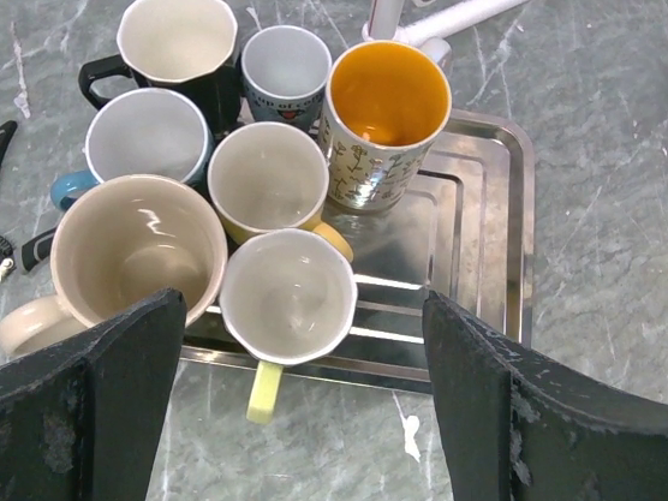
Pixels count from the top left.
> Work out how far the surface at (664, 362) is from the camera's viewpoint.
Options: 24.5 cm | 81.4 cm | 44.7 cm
44.7 cm
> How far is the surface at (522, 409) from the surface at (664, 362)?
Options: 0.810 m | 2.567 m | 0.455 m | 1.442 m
0.455 m
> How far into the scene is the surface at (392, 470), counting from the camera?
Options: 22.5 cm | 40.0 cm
40.0 cm
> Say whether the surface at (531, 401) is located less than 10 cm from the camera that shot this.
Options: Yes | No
Yes
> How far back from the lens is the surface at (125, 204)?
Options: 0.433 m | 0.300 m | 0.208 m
0.300 m
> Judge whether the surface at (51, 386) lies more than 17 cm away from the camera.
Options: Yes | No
No
